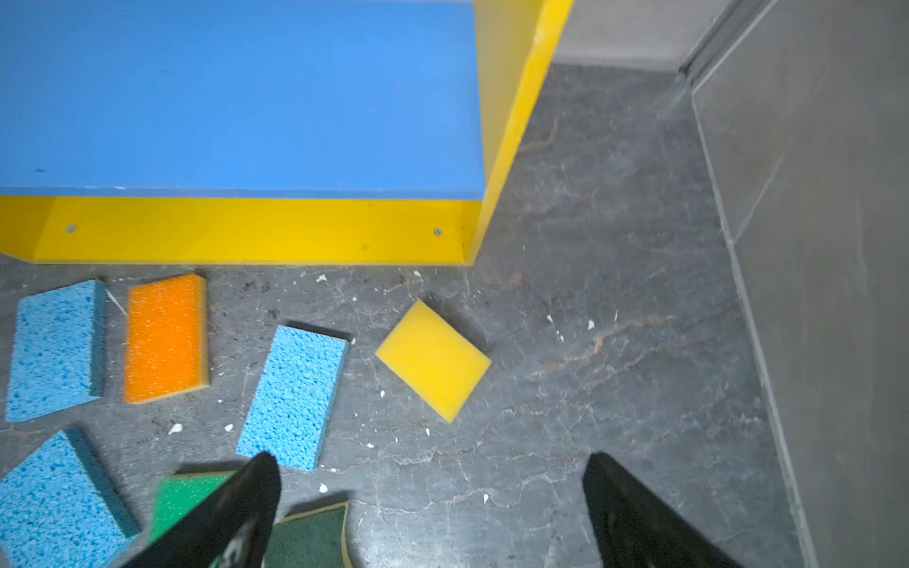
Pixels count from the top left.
Input: Would the scourer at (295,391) have to shift to the right or to the left to be centred horizontally in the shot?
Output: right
Input: Which way do you shift the gripper sideways to widen the gap between it and the blue board at (191,97)?
Output: right
Input: Look at the yellow sponge at (427,353): is the blue board at (191,97) to its left or its right in the photo?
Output: left
Input: With respect to the picture, does the yellow sponge at (427,353) head down or up to reach the blue board at (191,97)?
Output: up
Input: quick one: does the orange sponge at (165,322) move right or left to get to the yellow sponge at (427,353)?
Output: right
Input: Direction in the image for moving the scourer to the blue board at (191,97)? Answer up or down.
Output: up
